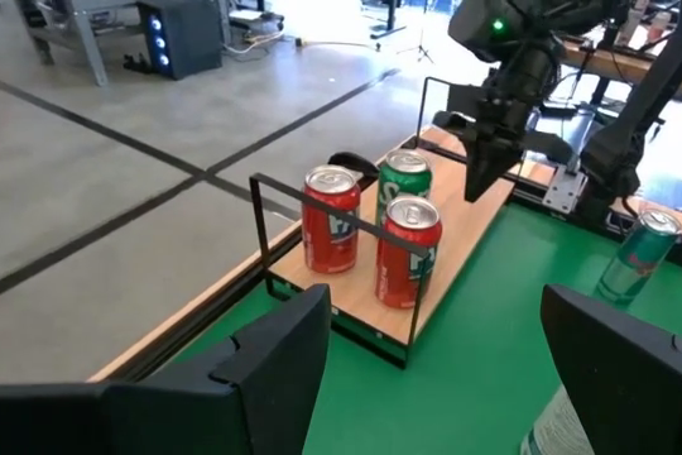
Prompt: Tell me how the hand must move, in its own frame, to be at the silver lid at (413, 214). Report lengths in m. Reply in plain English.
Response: Measured from the fingertips in the gripper frame, the silver lid at (413, 214) lies 0.003 meters right, 0.072 meters down and 0.307 meters forward.

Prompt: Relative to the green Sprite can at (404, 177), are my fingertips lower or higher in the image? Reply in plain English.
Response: In the image, the fingertips appear lower than the green Sprite can at (404, 177).

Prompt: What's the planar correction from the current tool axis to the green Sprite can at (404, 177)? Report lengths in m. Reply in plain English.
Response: Aligning the claw with the green Sprite can at (404, 177) in the gripper's frame takes 0.005 meters left and 0.049 meters down.

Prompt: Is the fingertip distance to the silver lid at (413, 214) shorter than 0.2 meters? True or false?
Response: false

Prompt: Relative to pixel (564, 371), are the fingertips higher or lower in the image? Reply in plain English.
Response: In the image, the fingertips appear higher than pixel (564, 371).

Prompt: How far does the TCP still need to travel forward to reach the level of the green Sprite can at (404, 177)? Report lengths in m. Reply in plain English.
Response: Moving straight along its axis, the tool tip reaches the level of the green Sprite can at (404, 177) after 0.373 meters.

